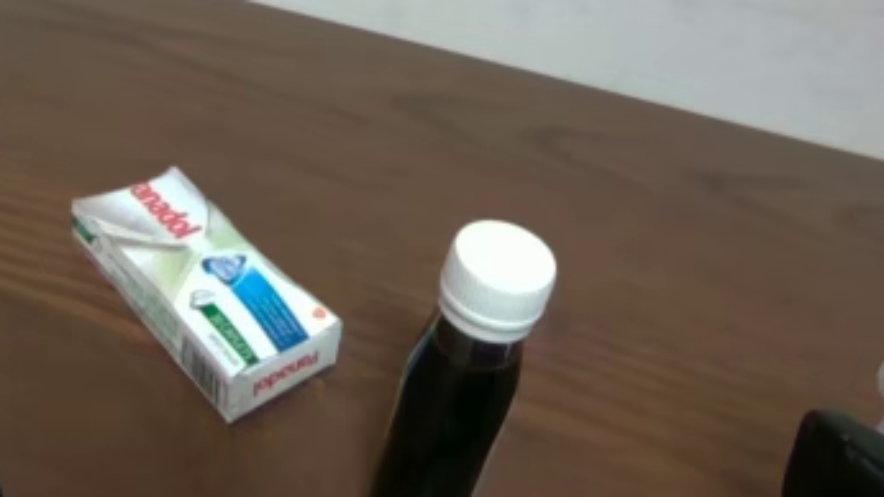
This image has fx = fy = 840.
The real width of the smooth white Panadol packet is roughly 4.9 cm.
